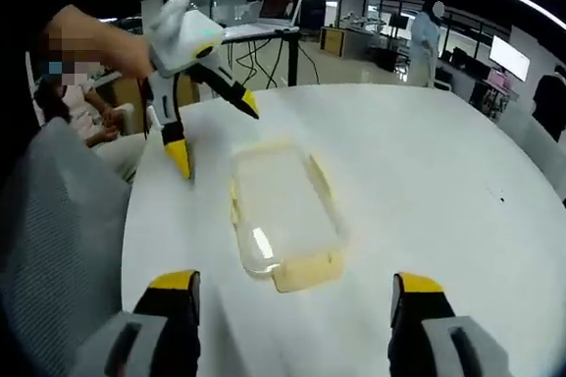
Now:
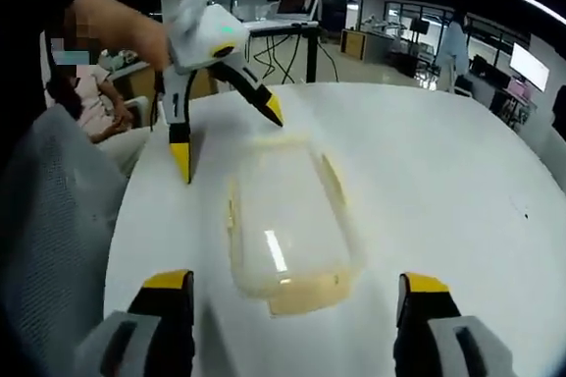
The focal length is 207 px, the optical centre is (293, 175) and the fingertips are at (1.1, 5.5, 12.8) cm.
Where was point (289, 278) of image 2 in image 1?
[289, 260]
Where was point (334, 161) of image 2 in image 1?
[321, 160]
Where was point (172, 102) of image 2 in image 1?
[161, 104]
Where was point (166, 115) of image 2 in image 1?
[158, 117]
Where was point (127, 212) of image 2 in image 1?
[133, 216]
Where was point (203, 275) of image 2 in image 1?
[210, 269]
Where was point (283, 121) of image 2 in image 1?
[260, 114]
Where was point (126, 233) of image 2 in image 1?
[135, 235]
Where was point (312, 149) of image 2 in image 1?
[300, 151]
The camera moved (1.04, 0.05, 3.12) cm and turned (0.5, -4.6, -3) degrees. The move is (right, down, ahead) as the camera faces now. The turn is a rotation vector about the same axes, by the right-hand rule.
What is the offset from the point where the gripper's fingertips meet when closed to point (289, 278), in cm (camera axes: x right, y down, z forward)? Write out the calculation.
Match in image 1: (289, 260)
Lens distortion: too large to triangulate
Depth by eye ≈ 14.8 cm
Right of the camera ≈ -0.4 cm
Down from the camera ≈ 8.1 cm
From the fingertips = (right, down, depth) - fingertips = (-0.4, 8.1, 14.8) - (1.1, 5.5, 12.8) = (-1.5, 2.6, 2.0) cm
Would closing now pinch that exact spot? no
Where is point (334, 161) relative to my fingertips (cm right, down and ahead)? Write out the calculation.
Match in image 1: (321, 160)
Lens distortion: small
With the camera's turn undone = (321, 160) rotated by (-0.5, 4.6, 3) degrees = (339, 164)
Shift in x = 339 - 334 = 5 px, too small to triangulate
Depth by eye ≈ 25.5 cm
Right of the camera ≈ 5.2 cm
Down from the camera ≈ -1.7 cm
From the fingertips = (right, down, depth) - fingertips = (5.2, -1.7, 25.5) - (1.1, 5.5, 12.8) = (4.1, -7.2, 12.7) cm
Would closing now pinch that exact spot? no
